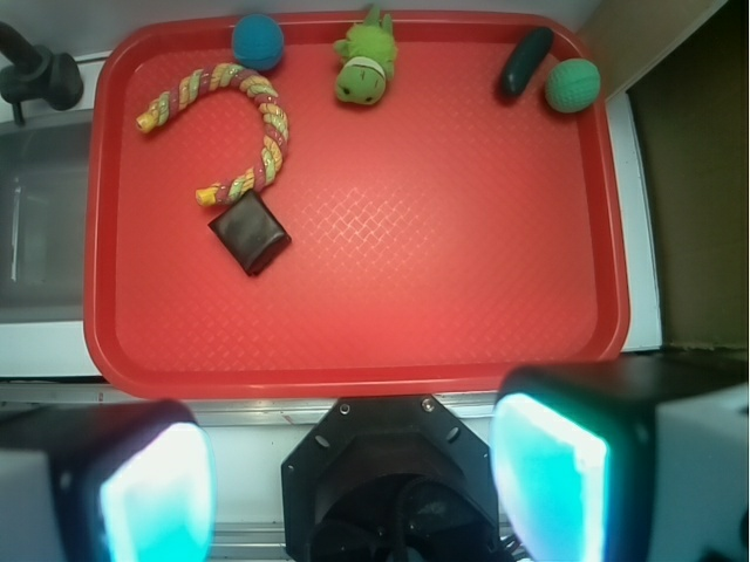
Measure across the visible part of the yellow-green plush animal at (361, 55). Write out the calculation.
Physical span ≈ 4.3 cm
Edge pixels: (341, 56), (396, 54)
Span in the image = sqrt((396 - 341)^2 + (56 - 54)^2) = 55 px
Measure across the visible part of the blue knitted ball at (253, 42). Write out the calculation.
Physical span ≈ 4.0 cm
Edge pixels: (232, 42), (284, 42)
Span in the image = 284 - 232 = 52 px
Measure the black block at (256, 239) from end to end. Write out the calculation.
Physical span ≈ 5.0 cm
Edge pixels: (231, 207), (272, 259)
Span in the image = sqrt((272 - 231)^2 + (259 - 207)^2) = 66 px
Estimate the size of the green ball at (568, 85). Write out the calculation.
Physical span ≈ 4.2 cm
Edge pixels: (545, 85), (600, 85)
Span in the image = 600 - 545 = 55 px
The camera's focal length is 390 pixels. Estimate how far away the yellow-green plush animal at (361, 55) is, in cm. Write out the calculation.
Depth = focal length * physical span / span in the image = 390 * 4.3 / 55 = 30.5 cm
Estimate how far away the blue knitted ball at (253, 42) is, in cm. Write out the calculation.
Depth = focal length * physical span / span in the image = 390 * 4.0 / 52 = 30.0 cm
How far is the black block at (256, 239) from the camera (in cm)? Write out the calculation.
Depth = focal length * physical span / span in the image = 390 * 5.0 / 66 = 29.5 cm
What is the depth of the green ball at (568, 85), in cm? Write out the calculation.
Depth = focal length * physical span / span in the image = 390 * 4.2 / 55 = 29.8 cm
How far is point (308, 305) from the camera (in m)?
0.297
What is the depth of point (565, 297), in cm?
30.1
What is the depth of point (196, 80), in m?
0.300
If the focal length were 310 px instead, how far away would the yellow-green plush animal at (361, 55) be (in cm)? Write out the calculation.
Depth = focal length * physical span / span in the image = 310 * 4.3 / 55 = 24.2 cm
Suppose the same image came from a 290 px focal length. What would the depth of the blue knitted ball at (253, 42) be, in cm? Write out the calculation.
Depth = focal length * physical span / span in the image = 290 * 4.0 / 52 = 22.3 cm
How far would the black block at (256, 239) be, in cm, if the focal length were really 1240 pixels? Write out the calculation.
Depth = focal length * physical span / span in the image = 1240 * 5.0 / 66 = 93.9 cm
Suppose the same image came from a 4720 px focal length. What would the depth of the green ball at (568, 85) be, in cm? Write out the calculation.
Depth = focal length * physical span / span in the image = 4720 * 4.2 / 55 = 360.4 cm
